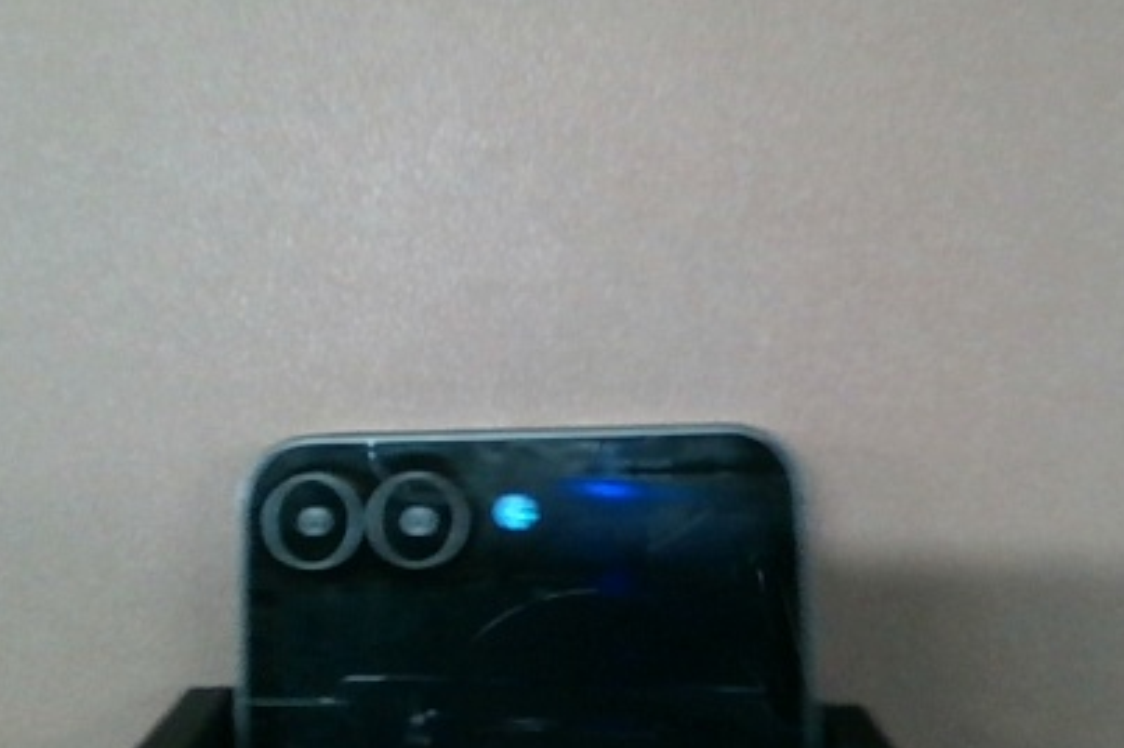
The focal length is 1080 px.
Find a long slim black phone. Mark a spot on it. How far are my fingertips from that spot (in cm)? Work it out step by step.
Where the fingertips would meet: pixel (538, 726), depth ≈ 16.4 cm
Long slim black phone: pixel (531, 721), depth ≈ 13.5 cm
Forward = object depth - fingertip depth = 13.5 - 16.4 = -2.9 cm
Right of the fingertips ≈ 0.1 cm
Down from the fingertips ≈ -1.1 cm
Total distance = sqrt(forward^2 + right^2 + down^2) = sqrt((-2.9)^2 + 0.1^2 + (-1.1)^2) = 3.1 cm
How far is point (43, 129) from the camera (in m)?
0.157
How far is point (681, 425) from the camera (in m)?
0.144
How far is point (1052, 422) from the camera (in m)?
0.147
